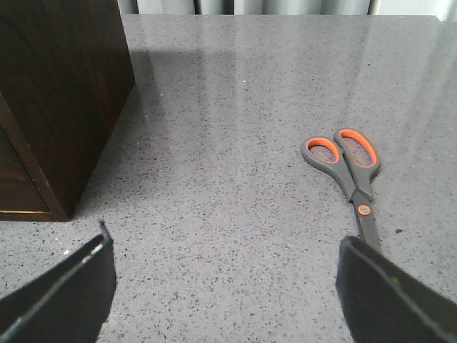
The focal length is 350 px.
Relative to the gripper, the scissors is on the right.
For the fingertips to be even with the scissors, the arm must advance 22.7cm.
